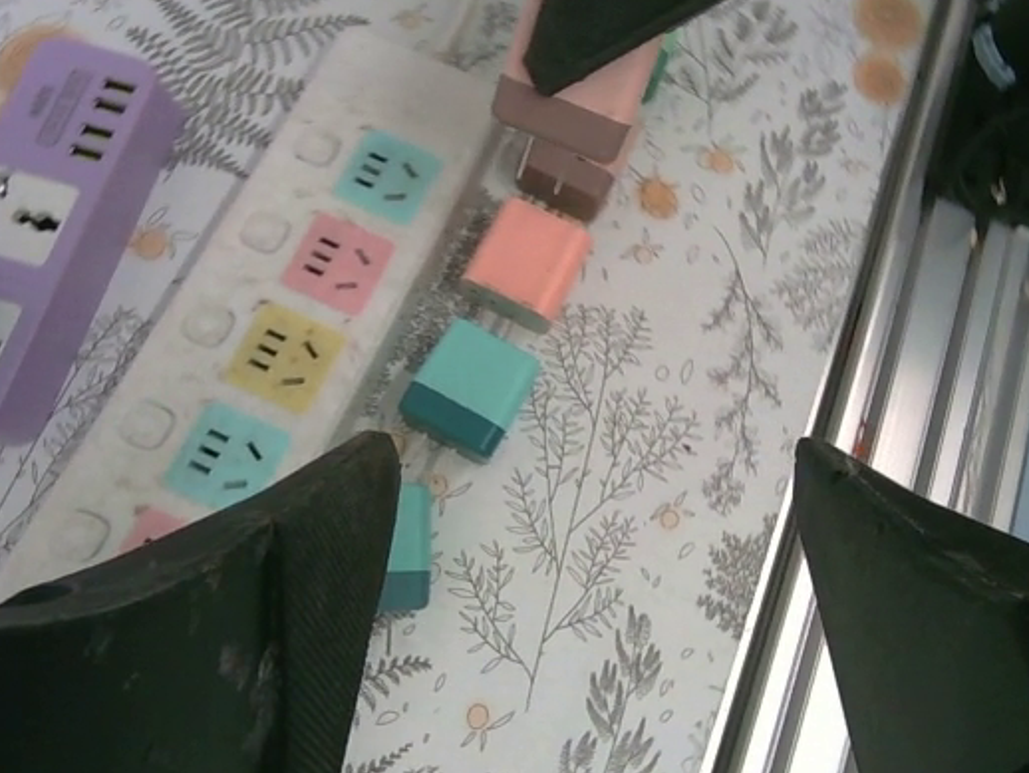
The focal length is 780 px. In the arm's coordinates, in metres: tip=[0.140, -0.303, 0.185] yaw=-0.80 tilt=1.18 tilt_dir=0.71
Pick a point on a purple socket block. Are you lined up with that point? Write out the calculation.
Purple socket block: pixel (66, 94)
Spot straight below the gripper: (538, 530)
Gap right in the image ≈ -0.193 m
Gap up in the image ≈ 0.161 m
Image right, in the arm's axes = (cos(yaw), sin(yaw)) = (cos(-0.80), sin(-0.80)) = (0.697, -0.717)
Image up, in the arm's axes = (-sin(yaw), cos(yaw)) = (0.717, 0.697)
Move = gap right × image right + gap up × image up = -0.193 × (0.697, -0.717) + 0.161 × (0.717, 0.697) = (-0.019, 0.251) m
New position = tip + move = (0.140, -0.303) + (-0.019, 0.251) = (0.121, -0.052) m
Distance to move = √((-0.019)² + 0.251²) = 0.252 m
Lined up (within 0.02 m)? 0.252 ≥ 0.02, so no
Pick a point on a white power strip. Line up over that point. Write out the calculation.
White power strip: pixel (251, 370)
Spot straight below the gripper: (538, 530)
Gap right in the image ≈ -0.110 m
Gap up in the image ≈ 0.054 m
Image right, in the arm's axes = (cos(yaw), sin(yaw)) = (cos(-0.80), sin(-0.80)) = (0.697, -0.717)
Image up, in the arm's axes = (-sin(yaw), cos(yaw)) = (0.717, 0.697)
Move = gap right × image right + gap up × image up = -0.110 × (0.697, -0.717) + 0.054 × (0.717, 0.697) = (-0.038, 0.117) m
New position = tip + move = (0.140, -0.303) + (-0.038, 0.117) = (0.102, -0.186) m
Distance to move = √((-0.038)² + 0.117²) = 0.123 m
Lined up already (within 0.02 m)? 0.123 ≥ 0.02, so no
